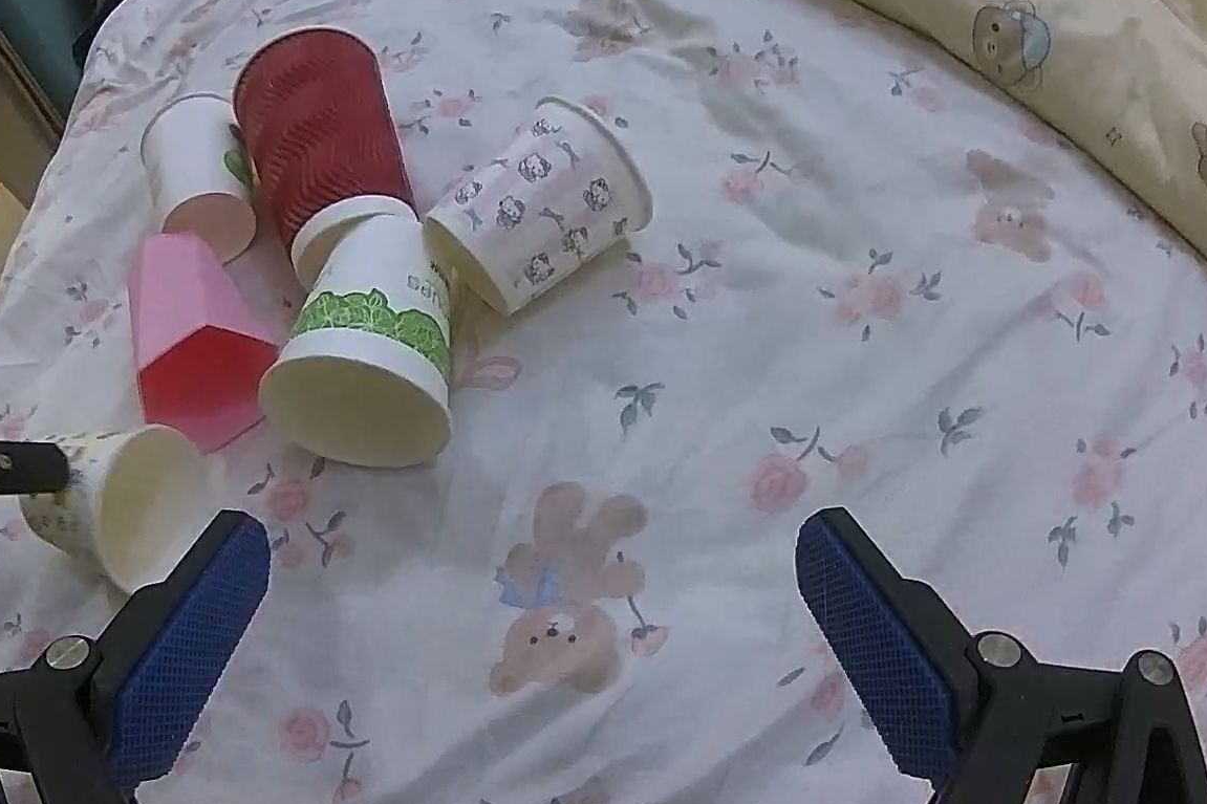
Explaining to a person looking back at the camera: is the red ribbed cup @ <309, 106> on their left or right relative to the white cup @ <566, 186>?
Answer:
right
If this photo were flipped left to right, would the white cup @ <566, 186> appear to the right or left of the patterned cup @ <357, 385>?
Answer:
left
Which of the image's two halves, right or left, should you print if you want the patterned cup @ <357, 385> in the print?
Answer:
left
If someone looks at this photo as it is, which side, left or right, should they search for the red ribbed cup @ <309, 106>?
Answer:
left
